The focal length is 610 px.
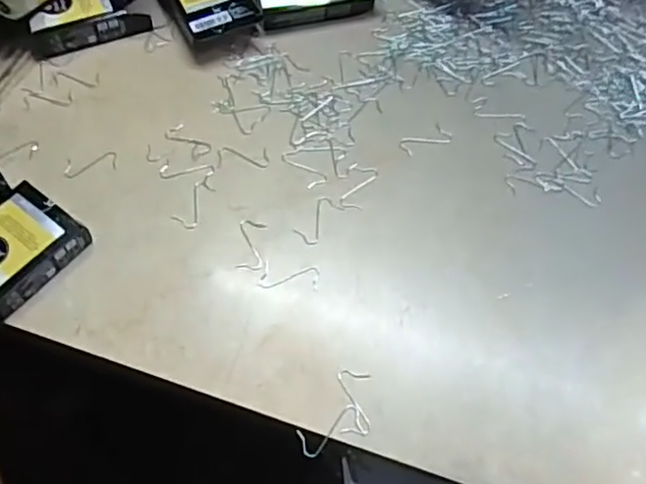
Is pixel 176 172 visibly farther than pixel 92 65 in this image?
No

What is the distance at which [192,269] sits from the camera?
36.7cm

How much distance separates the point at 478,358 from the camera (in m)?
0.342

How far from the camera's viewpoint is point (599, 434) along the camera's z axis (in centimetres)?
32.1

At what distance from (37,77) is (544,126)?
0.365 metres

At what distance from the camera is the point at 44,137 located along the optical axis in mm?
414

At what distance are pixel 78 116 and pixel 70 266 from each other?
123 mm

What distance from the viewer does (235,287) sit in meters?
0.359

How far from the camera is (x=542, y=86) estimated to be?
0.450 meters

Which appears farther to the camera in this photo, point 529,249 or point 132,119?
point 132,119

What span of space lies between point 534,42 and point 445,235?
0.619 ft

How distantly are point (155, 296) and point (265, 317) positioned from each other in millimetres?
67

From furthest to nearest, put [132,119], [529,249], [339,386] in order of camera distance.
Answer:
1. [132,119]
2. [529,249]
3. [339,386]

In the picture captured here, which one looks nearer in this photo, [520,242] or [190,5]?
[520,242]

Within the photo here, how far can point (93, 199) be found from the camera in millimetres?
388

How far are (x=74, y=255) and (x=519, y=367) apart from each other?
265 mm

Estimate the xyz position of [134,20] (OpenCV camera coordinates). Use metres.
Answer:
(-0.145, -0.169, 0.464)

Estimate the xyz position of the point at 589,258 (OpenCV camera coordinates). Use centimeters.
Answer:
(16.0, 1.0, 37.9)

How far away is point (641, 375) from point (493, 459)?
98mm

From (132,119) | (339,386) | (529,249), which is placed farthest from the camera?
(132,119)

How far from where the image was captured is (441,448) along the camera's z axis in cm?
31.3

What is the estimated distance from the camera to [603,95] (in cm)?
44.6

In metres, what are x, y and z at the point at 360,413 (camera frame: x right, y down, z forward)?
(0.019, 0.090, 0.322)
